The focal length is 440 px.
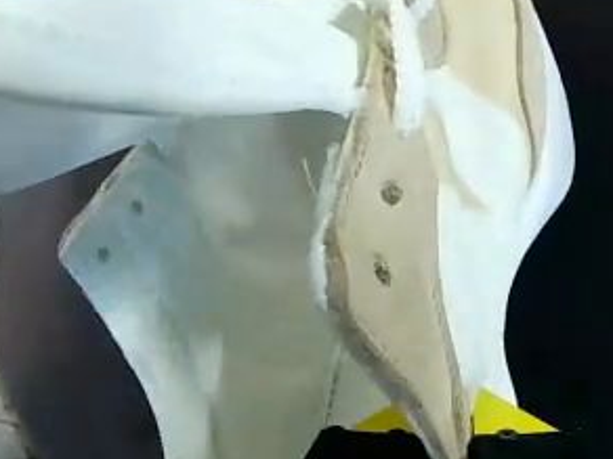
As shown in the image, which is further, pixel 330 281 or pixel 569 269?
pixel 569 269

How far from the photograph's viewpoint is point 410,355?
8.0 cm

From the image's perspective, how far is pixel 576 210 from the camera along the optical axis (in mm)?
168

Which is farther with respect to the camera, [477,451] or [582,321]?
[582,321]

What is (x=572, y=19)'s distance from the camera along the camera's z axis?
184mm

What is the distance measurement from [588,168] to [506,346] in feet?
0.297

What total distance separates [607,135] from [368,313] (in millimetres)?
163

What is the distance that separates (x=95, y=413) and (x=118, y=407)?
0.154ft

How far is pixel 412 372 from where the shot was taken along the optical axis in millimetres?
79

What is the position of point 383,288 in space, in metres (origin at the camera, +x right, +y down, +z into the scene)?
(0.014, 0.011, 0.081)

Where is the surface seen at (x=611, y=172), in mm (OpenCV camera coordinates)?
(134, -26, 161)

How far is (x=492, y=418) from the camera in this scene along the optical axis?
0.287ft

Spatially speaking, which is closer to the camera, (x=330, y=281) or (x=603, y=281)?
(x=330, y=281)

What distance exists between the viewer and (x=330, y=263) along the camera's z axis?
7.8cm

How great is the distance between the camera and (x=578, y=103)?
176 mm

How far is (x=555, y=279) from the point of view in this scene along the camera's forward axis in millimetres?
168

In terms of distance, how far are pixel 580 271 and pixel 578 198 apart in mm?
34

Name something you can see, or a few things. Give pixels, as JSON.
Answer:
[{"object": "white shoe", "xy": [280, 235]}]
